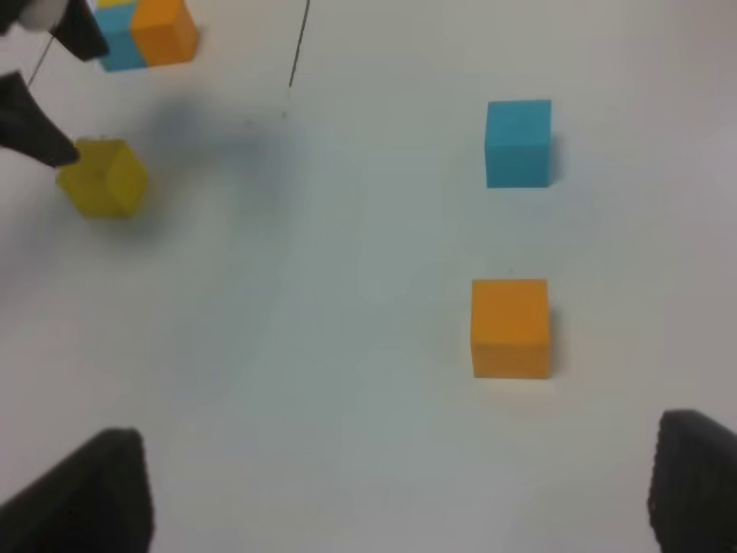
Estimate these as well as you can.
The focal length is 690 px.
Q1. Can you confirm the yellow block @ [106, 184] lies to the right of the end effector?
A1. No.

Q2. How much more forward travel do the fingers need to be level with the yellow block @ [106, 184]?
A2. 14.8 inches or so.

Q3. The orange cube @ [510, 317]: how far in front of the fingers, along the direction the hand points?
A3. Roughly 9.0 inches.

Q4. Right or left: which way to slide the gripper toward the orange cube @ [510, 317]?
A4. Should be right.

